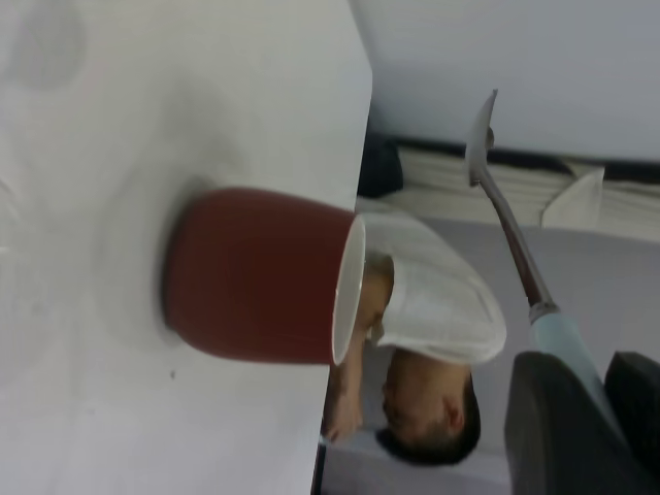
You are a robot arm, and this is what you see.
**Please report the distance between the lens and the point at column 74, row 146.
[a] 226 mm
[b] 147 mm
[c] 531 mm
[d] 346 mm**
a

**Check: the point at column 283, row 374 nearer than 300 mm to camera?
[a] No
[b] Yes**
a

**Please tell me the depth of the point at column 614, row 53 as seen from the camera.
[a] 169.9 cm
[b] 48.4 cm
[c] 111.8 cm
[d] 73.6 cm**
d

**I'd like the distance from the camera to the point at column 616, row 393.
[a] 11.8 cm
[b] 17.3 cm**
a

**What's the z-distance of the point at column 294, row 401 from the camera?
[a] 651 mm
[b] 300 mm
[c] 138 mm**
a

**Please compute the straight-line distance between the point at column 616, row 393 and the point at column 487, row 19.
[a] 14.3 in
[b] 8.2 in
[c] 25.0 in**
c

